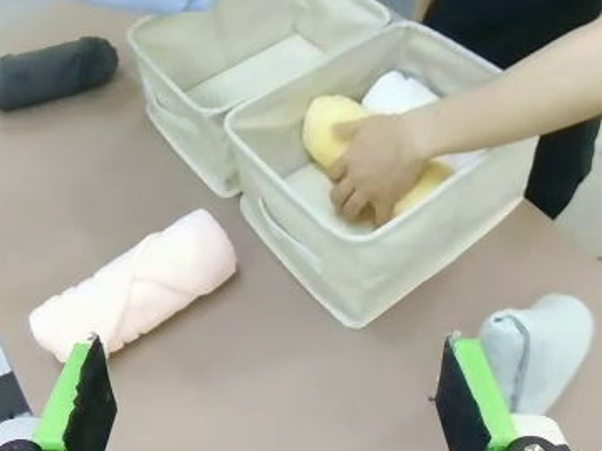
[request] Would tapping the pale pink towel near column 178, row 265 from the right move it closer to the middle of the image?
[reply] no
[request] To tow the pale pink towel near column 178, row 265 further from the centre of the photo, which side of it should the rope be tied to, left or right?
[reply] left
